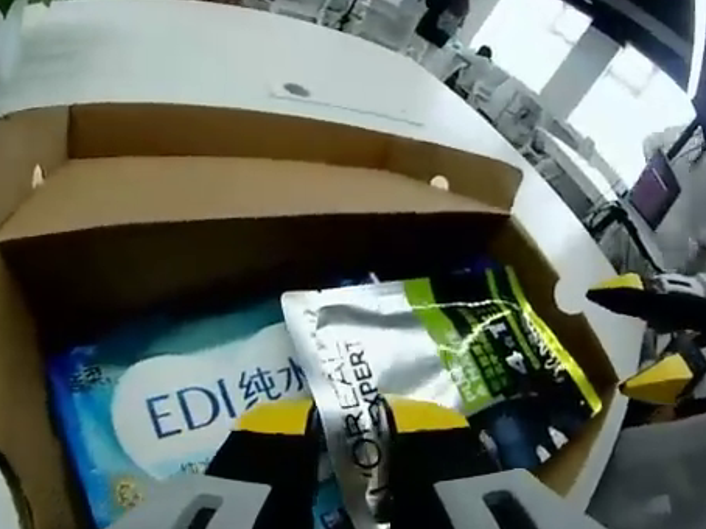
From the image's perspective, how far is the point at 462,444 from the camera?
0.078m

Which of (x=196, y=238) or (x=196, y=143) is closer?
(x=196, y=238)

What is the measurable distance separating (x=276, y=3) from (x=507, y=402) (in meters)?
2.703

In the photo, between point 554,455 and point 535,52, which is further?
point 535,52

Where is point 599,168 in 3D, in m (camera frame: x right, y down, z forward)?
(3.344, -1.262, 3.399)

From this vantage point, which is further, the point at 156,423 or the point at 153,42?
the point at 153,42

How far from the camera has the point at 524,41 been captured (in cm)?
391.5

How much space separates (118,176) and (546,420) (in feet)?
0.829

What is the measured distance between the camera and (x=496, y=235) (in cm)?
22.8

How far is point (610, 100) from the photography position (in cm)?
324.0

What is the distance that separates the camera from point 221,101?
1.031ft

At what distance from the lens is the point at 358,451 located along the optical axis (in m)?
0.104

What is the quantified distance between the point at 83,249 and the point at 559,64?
575.0 centimetres

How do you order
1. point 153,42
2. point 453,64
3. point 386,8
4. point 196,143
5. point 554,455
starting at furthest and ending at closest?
1. point 453,64
2. point 386,8
3. point 153,42
4. point 196,143
5. point 554,455

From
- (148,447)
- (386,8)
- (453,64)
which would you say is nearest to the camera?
(148,447)

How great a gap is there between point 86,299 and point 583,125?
17.695ft

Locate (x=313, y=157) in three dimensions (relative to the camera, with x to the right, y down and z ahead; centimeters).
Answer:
(-3.5, -9.4, 27.9)

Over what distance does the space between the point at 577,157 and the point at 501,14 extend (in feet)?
12.821

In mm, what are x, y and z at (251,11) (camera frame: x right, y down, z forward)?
(-274, -674, 659)

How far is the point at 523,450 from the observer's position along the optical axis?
0.122 m

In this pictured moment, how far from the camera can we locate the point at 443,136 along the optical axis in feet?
1.829

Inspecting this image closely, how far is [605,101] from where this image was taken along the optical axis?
10.836 ft

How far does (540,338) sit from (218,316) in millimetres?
169
